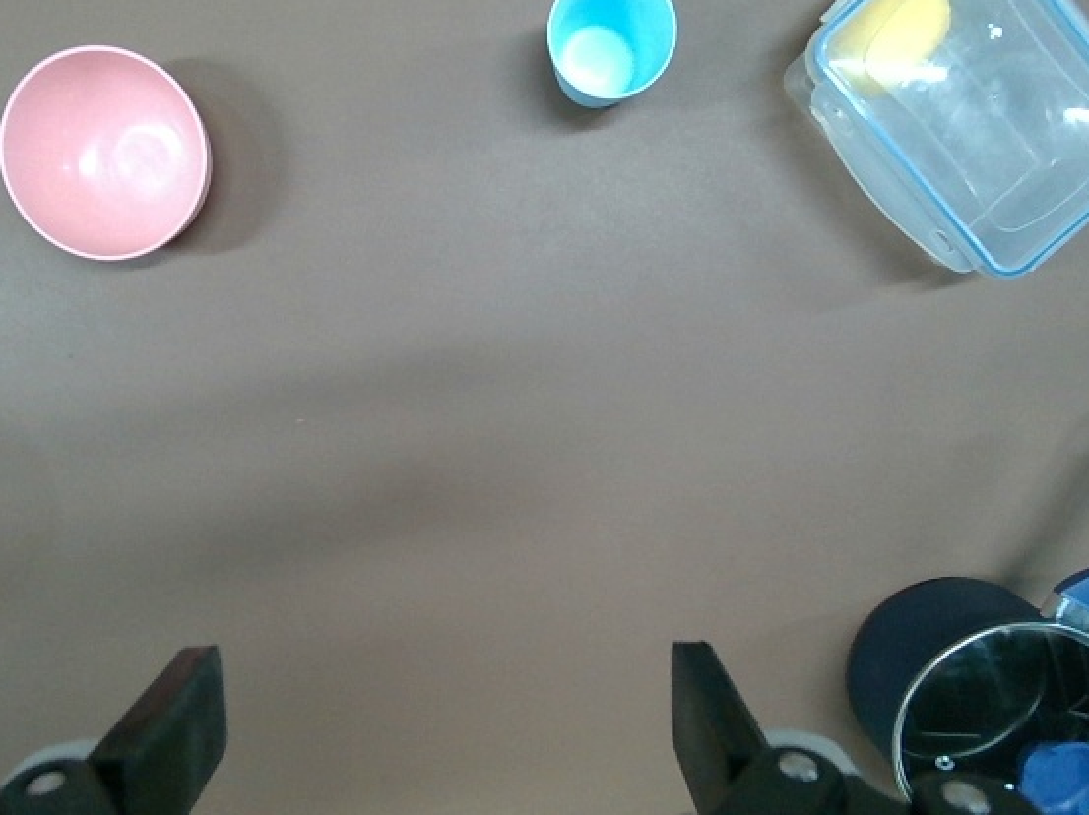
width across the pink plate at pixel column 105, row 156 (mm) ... 132
